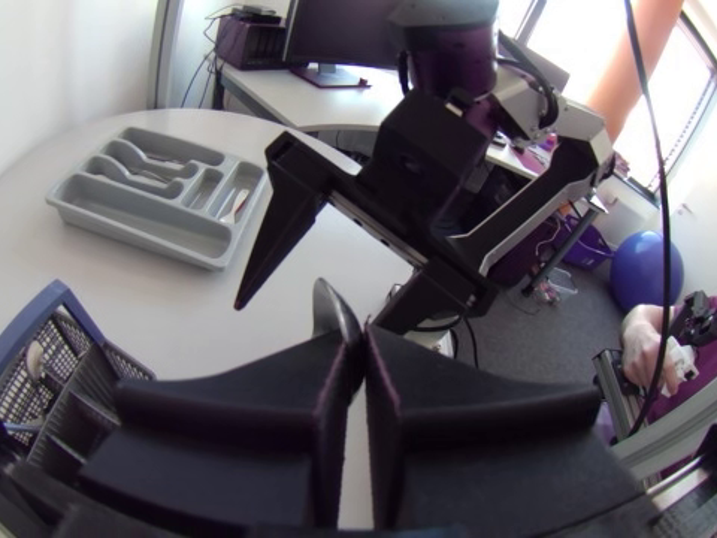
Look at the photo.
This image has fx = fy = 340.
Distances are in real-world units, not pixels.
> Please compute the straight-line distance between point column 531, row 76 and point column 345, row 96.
About 119.1 centimetres, straight-line.
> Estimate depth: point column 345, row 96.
Somewhere near 121.6 centimetres.
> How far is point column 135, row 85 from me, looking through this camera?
Estimated at 87.5 centimetres.
